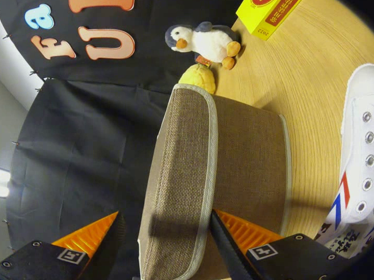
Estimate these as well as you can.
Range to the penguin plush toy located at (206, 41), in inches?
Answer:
Roughly 15.5 in
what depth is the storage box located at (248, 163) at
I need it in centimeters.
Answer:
Roughly 18.3 cm
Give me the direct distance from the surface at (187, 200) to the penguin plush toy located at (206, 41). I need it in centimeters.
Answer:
Roughly 45.5 cm
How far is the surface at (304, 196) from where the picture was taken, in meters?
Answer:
Roughly 0.168 m
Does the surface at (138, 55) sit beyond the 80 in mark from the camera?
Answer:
Nope
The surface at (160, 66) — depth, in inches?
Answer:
Roughly 34.8 in
